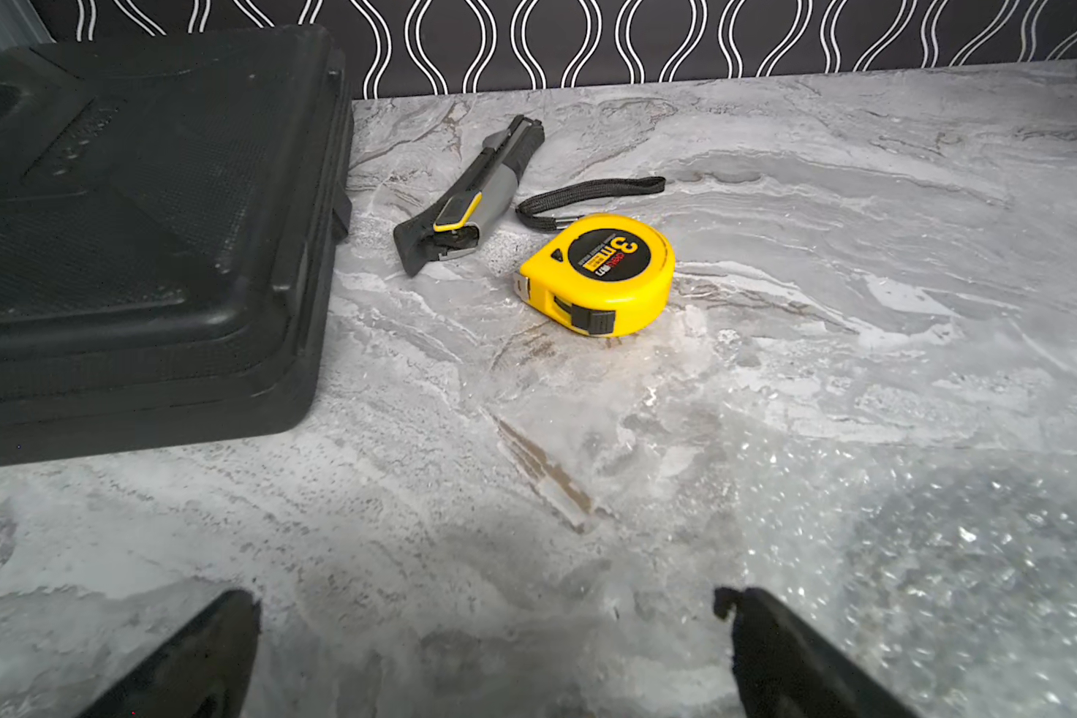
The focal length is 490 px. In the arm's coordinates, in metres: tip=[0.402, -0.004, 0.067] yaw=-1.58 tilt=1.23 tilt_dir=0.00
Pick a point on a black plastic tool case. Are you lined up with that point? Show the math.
Black plastic tool case: pixel (82, 302)
Spot straight below the gripper: (505, 694)
Gap right in the image ≈ -0.132 m
Gap up in the image ≈ 0.087 m
Image right, in the arm's axes = (cos(yaw), sin(yaw)) = (cos(-1.58), sin(-1.58)) = (-0.009, -1.000)
Image up, in the arm's axes = (-sin(yaw), cos(yaw)) = (1.000, -0.009)
Move = gap right · image right + gap up · image up = -0.132 · (-0.009, -1.000) + 0.087 · (1.000, -0.009) = (0.088, 0.131) m
New position = tip + move = (0.402, -0.004) + (0.088, 0.131) = (0.490, 0.127) m
Distance to move = √(0.088² + 0.131²) = 0.158 m
Lined up (within 0.02 m)? 0.158 ≥ 0.02, so no
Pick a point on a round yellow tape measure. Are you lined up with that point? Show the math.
Round yellow tape measure: pixel (594, 281)
Spot straight below the gripper: (505, 694)
Gap right in the image ≈ 0.039 m
Gap up in the image ≈ 0.130 m
Image right, in the arm's axes = (cos(yaw), sin(yaw)) = (cos(-1.58), sin(-1.58)) = (-0.009, -1.000)
Image up, in the arm's axes = (-sin(yaw), cos(yaw)) = (1.000, -0.009)
Move = gap right · image right + gap up · image up = 0.039 · (-0.009, -1.000) + 0.130 · (1.000, -0.009) = (0.130, -0.040) m
New position = tip + move = (0.402, -0.004) + (0.130, -0.040) = (0.532, -0.044) m
Distance to move = √(0.130² + (-0.040)²) = 0.136 m
Lined up (within 0.02 m)? 0.136 ≥ 0.02, so no
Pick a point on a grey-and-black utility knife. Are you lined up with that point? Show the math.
Grey-and-black utility knife: pixel (453, 226)
Spot straight below the gripper: (505, 694)
Gap right in the image ≈ -0.023 m
Gap up in the image ≈ 0.175 m
Image right, in the arm's axes = (cos(yaw), sin(yaw)) = (cos(-1.58), sin(-1.58)) = (-0.009, -1.000)
Image up, in the arm's axes = (-sin(yaw), cos(yaw)) = (1.000, -0.009)
Move = gap right · image right + gap up · image up = -0.023 · (-0.009, -1.000) + 0.175 · (1.000, -0.009) = (0.175, 0.021) m
New position = tip + move = (0.402, -0.004) + (0.175, 0.021) = (0.577, 0.017) m
Distance to move = √(0.175² + 0.021²) = 0.176 m
Lined up (within 0.02 m)? 0.176 ≥ 0.02, so no
